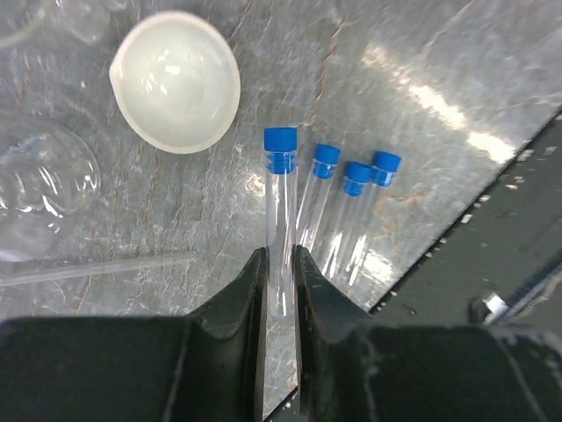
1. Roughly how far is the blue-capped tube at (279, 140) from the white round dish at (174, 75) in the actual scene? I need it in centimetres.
9 cm
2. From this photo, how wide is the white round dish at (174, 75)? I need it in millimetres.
65 mm
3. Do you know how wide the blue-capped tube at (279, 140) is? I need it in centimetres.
1 cm
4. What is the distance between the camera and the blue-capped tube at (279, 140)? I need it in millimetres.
125 mm
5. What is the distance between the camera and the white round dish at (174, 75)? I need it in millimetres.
174 mm
